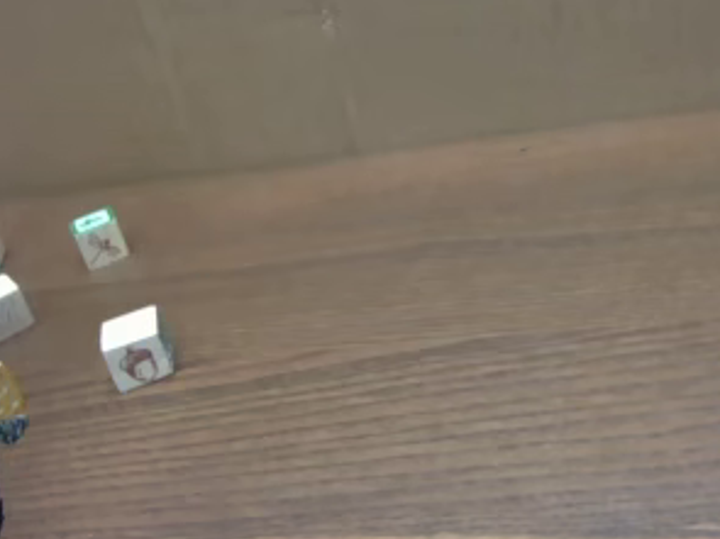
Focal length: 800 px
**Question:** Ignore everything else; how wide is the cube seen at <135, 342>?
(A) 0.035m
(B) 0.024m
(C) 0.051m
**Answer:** A

